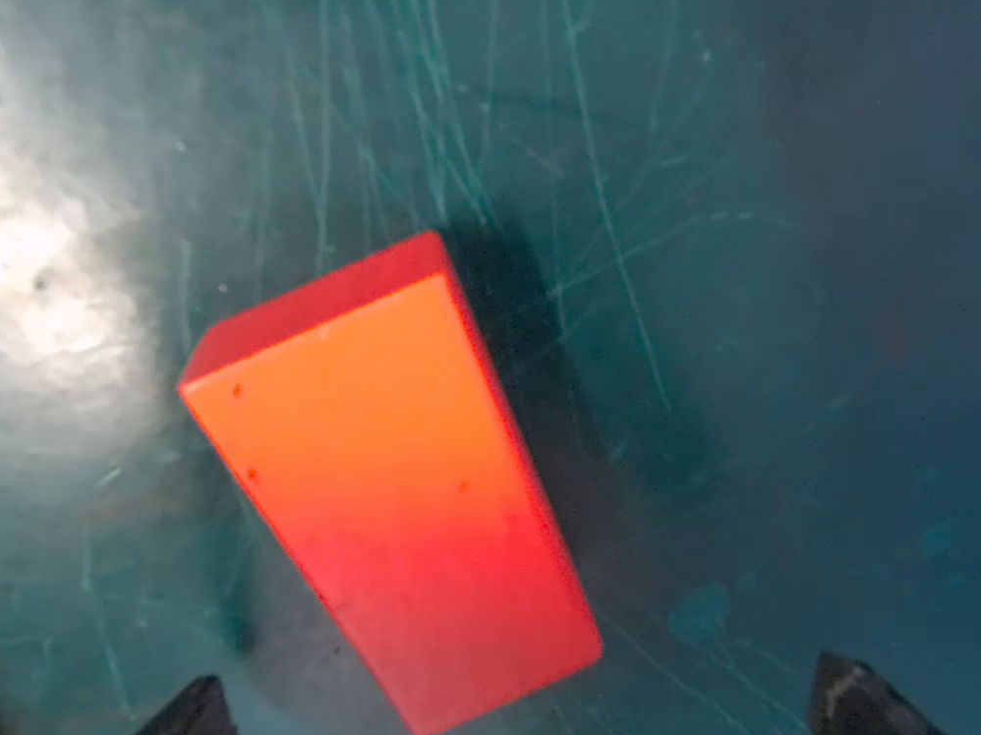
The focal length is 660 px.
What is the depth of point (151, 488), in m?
0.088
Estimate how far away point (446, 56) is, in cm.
7.5
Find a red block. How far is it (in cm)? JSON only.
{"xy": [344, 397], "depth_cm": 7.3}
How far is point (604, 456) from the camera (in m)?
0.101
